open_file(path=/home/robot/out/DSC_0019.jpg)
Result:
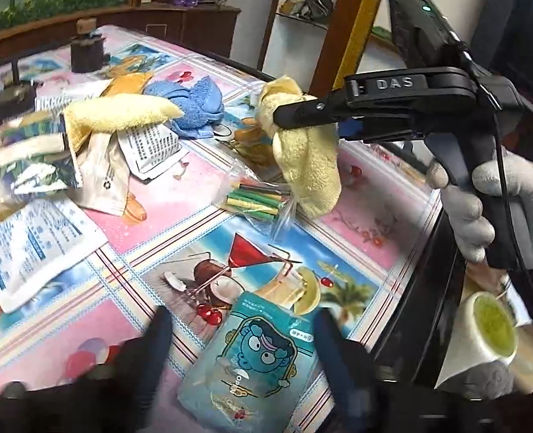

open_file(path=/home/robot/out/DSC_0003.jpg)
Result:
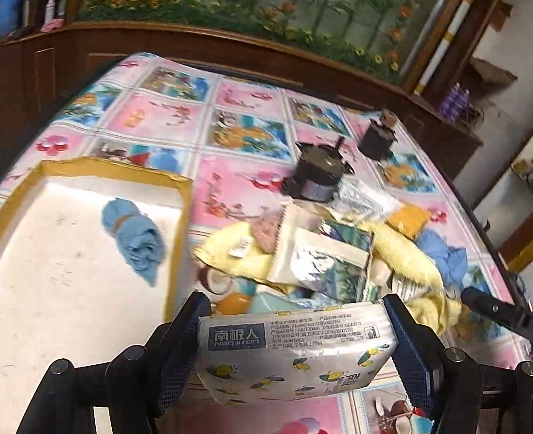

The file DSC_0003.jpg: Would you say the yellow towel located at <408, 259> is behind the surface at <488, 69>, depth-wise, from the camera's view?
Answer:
no
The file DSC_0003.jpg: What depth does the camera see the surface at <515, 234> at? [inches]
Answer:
38.3 inches
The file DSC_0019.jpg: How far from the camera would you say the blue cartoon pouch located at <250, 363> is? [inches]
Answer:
5.6 inches
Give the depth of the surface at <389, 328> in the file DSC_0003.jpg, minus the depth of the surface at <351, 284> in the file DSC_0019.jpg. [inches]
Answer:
-5.2 inches
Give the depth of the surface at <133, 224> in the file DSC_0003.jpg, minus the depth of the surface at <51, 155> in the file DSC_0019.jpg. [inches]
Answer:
1.5 inches
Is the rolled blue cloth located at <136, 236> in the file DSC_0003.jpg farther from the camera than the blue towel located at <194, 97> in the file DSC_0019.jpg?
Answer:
no
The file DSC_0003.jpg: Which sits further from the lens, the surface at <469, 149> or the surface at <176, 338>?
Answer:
the surface at <469, 149>
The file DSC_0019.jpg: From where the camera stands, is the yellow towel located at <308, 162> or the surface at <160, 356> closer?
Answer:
the surface at <160, 356>
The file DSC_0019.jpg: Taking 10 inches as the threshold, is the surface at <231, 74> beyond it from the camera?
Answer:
yes
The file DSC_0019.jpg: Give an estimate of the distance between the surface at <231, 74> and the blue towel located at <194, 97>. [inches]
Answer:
6.6 inches
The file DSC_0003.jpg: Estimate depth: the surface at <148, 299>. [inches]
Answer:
8.2 inches
